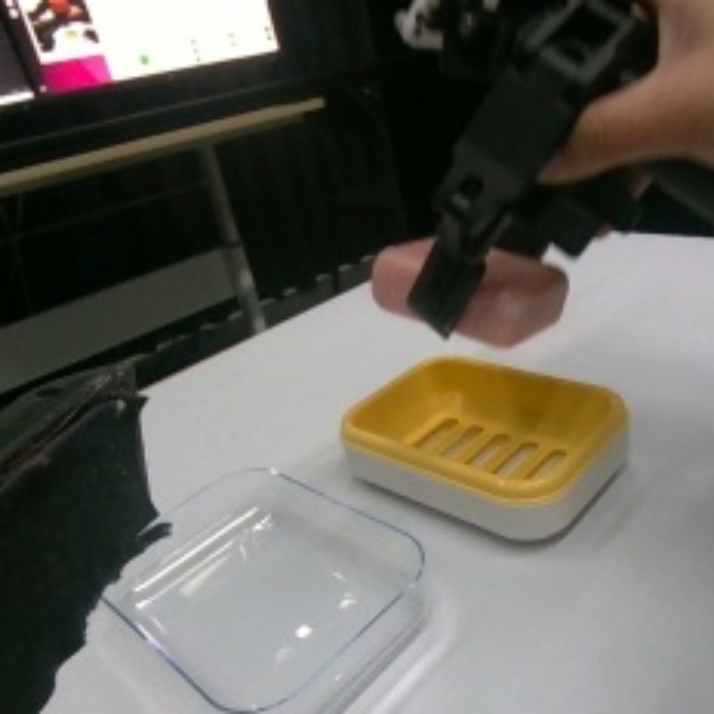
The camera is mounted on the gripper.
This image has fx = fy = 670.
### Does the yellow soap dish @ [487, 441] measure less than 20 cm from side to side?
yes

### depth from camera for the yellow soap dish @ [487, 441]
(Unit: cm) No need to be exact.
approximately 35 cm

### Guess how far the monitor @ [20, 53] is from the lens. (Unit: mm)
approximately 1500 mm

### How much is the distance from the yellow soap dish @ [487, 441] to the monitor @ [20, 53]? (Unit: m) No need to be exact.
approximately 1.65 m

